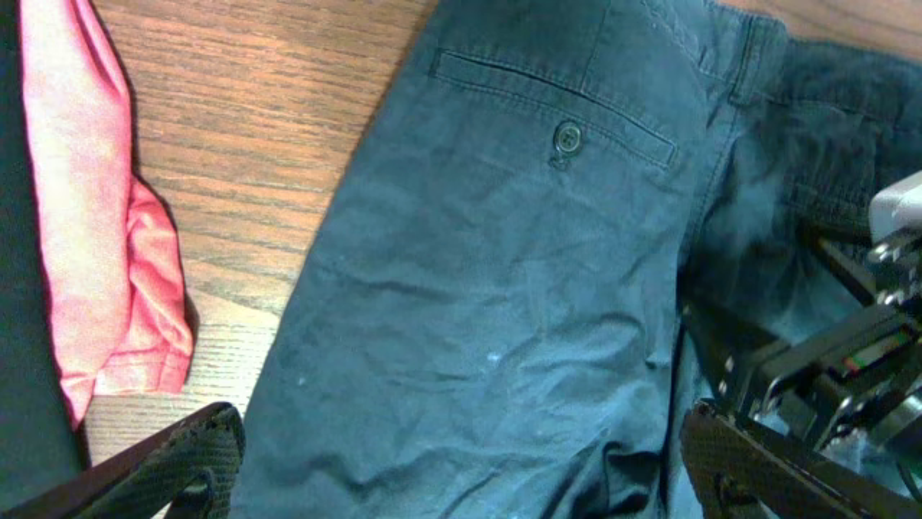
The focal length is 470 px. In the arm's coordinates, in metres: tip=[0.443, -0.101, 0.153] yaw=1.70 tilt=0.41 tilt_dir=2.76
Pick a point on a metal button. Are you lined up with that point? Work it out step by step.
Metal button: pixel (568, 136)
Where the gripper would land: (400, 293)
Offset right in the picture ≈ 0.089 m
Offset up in the picture ≈ 0.085 m
Picture right, in the arm's axes = (cos(yaw), sin(yaw)) = (cos(1.70), sin(1.70)) = (-0.129, 0.992)
Picture up, in the arm's axes = (-sin(yaw), cos(yaw)) = (-0.992, -0.129)
Move = offset right × picture right + offset up × picture up = 0.089 × (-0.129, 0.992) + 0.085 × (-0.992, -0.129) = (-0.096, 0.077) m
Goal = tip + move = (0.443, -0.101) + (-0.096, 0.077) = (0.347, -0.024) m
Distance to move = √((-0.096)² + 0.077²) = 0.123 m
Lined up (within 0.02 m)? 0.123 ≥ 0.02, so no
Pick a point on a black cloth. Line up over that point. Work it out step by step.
Black cloth: pixel (39, 447)
Where the gripper would land: (400, 293)
Offset right in the picture ≈ -0.169 m
Offset up in the picture ≈ -0.067 m
Picture right, in the arm's axes = (cos(yaw), sin(yaw)) = (cos(1.70), sin(1.70)) = (-0.129, 0.992)
Picture up, in the arm's axes = (-sin(yaw), cos(yaw)) = (-0.992, -0.129)
Move = offset right × picture right + offset up × picture up = -0.169 × (-0.129, 0.992) + (-0.067) × (-0.992, -0.129) = (0.088, -0.159) m
Goal = tip + move = (0.443, -0.101) + (0.088, -0.159) = (0.531, -0.260) m
Distance to move = √(0.088² + (-0.159)²) = 0.182 m
Lined up before moving (within 0.02 m)? 0.182 ≥ 0.02, so no
